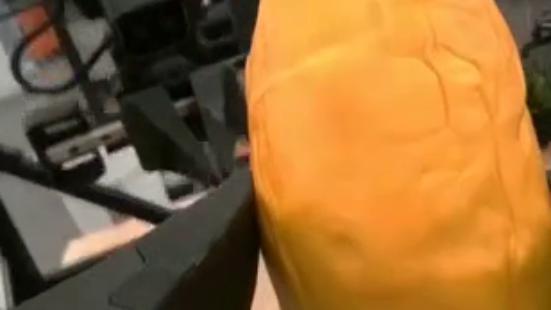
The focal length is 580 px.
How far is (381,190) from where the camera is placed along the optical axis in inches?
3.27

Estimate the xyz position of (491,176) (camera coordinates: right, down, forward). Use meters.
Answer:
(0.032, 0.003, 0.082)

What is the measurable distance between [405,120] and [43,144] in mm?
323

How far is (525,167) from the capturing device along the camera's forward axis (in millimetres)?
86

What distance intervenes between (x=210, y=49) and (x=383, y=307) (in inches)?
12.79

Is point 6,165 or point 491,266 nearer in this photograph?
point 491,266

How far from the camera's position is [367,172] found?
0.084 metres

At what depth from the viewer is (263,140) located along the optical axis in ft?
0.315

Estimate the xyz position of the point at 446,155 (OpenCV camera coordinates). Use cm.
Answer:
(2.5, 0.0, 8.2)

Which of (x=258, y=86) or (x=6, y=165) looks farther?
(x=6, y=165)

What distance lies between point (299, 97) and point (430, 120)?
0.067ft

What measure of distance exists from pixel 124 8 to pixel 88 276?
0.305 meters

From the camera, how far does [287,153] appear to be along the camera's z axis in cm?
9.0

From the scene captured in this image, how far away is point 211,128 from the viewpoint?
1.138 ft

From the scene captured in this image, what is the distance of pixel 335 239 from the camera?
0.279 feet

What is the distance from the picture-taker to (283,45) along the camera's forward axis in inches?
3.68

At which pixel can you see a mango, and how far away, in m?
(401, 156), 0.083 m

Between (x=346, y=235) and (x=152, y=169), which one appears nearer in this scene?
(x=346, y=235)
